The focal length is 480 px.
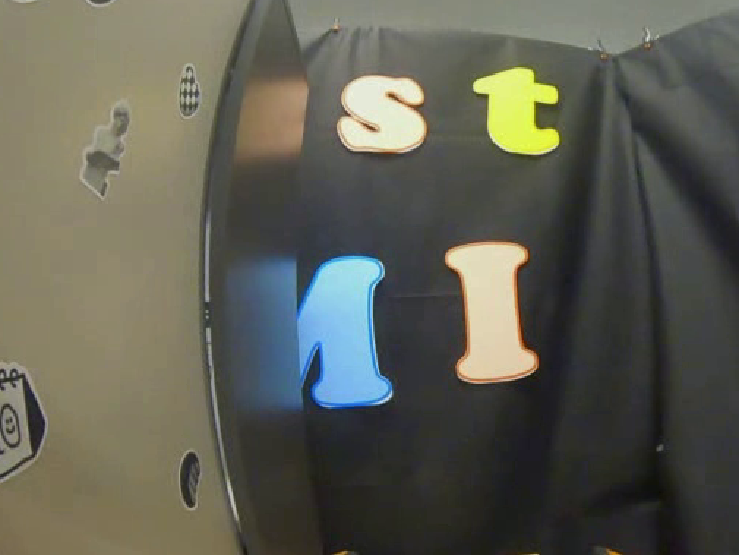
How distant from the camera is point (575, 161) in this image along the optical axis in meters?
0.895

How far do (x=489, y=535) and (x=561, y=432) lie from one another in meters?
0.268

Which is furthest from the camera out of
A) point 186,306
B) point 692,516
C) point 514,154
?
point 514,154

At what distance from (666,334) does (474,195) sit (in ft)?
1.574

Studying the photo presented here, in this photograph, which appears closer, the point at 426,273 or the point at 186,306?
the point at 186,306

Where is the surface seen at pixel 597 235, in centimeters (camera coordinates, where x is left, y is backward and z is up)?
(-43.3, -82.2, 10.9)

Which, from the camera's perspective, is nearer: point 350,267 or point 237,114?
point 237,114

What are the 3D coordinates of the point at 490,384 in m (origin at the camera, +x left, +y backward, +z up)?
(-0.218, -0.794, -0.217)

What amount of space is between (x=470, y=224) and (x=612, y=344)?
375 millimetres

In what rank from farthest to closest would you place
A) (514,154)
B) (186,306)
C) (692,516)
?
(514,154)
(692,516)
(186,306)

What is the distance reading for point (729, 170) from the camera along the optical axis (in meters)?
0.645

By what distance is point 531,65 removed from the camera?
3.230 ft

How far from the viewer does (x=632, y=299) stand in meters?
0.779

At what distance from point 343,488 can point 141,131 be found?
2.413ft

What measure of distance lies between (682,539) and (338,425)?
27.90 inches

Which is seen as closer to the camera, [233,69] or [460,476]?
[233,69]

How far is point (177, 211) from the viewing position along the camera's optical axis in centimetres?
31.9

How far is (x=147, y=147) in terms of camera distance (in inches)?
10.39

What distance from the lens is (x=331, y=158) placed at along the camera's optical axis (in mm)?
891

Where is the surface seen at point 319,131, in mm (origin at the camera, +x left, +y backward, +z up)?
(112, -911, 340)

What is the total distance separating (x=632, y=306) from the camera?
2.544 ft

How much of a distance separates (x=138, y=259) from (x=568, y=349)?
757mm

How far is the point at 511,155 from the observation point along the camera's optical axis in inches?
35.94
